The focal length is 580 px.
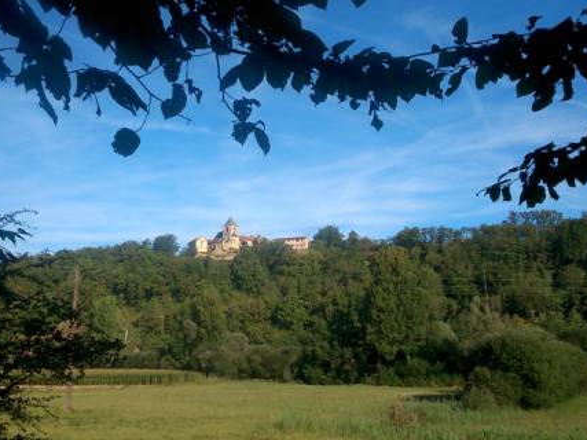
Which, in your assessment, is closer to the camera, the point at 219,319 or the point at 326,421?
the point at 326,421

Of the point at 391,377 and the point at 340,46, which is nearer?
the point at 340,46

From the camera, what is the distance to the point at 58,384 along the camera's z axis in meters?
5.29

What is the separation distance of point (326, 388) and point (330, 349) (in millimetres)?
6314

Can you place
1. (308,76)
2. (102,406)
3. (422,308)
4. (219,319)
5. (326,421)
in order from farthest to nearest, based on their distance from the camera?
(219,319) > (422,308) > (102,406) > (326,421) > (308,76)

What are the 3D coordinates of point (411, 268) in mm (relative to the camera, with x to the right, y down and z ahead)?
(8546, 3534, 42221)

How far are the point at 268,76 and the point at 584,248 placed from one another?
181 ft

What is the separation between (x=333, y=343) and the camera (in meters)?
40.9

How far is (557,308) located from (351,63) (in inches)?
1844

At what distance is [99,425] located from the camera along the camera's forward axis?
688 inches

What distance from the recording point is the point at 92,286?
801cm

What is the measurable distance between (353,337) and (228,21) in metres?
40.3

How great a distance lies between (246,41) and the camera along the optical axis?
2163mm

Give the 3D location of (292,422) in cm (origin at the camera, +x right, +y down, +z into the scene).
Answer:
(-5, 609, 1737)

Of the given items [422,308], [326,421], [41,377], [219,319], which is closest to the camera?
[41,377]

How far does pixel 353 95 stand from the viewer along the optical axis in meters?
2.54

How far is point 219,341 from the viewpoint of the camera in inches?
1899

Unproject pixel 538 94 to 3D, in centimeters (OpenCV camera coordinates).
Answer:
(109, -56, 262)

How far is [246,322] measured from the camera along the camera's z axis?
168ft

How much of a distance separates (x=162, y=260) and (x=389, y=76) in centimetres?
6548

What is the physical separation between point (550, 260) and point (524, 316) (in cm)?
982

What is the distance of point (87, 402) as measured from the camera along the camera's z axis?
86.6ft

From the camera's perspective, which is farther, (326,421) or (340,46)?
(326,421)
